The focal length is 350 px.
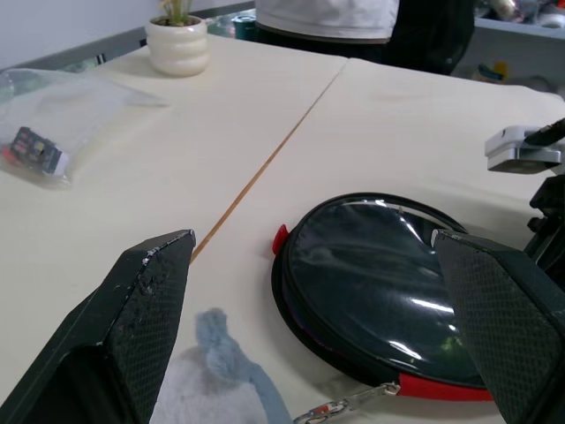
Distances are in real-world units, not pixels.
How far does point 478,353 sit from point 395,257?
0.204 metres

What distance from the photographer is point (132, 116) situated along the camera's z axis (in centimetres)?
46.7

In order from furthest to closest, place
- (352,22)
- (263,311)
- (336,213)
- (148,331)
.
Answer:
(352,22) → (336,213) → (263,311) → (148,331)

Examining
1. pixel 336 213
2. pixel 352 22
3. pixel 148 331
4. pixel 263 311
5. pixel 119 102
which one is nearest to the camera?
pixel 148 331

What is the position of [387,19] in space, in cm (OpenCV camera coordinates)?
(26.8, -49.3, 87.1)

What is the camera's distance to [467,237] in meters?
0.090

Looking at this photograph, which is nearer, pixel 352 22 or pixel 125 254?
pixel 125 254

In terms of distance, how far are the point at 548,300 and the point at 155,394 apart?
0.079 metres

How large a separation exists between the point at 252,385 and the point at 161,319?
151 millimetres

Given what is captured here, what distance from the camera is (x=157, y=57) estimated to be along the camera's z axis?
0.567 m

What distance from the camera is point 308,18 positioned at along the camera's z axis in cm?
88.3

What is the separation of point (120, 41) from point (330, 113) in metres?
0.651

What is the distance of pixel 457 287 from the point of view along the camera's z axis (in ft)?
0.292

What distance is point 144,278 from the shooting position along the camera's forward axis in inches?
2.75

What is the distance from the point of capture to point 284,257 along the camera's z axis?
262 mm

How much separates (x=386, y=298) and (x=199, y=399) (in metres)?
0.137

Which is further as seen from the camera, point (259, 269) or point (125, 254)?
point (259, 269)

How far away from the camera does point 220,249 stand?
0.290 m

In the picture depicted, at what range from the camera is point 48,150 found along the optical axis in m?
0.343

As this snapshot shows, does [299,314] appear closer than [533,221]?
Yes

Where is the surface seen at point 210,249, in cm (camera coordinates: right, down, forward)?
(-5.9, 3.0, 28.9)

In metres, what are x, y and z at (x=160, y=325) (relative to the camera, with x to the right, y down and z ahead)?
(-0.027, 0.025, 0.076)

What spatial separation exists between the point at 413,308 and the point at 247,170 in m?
0.224
